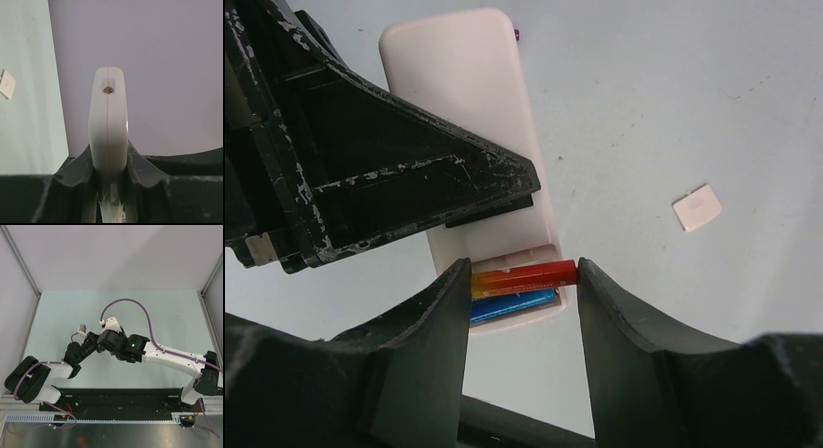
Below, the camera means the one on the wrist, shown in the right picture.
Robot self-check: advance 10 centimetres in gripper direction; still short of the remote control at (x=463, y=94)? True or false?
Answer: false
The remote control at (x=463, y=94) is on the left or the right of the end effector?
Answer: left
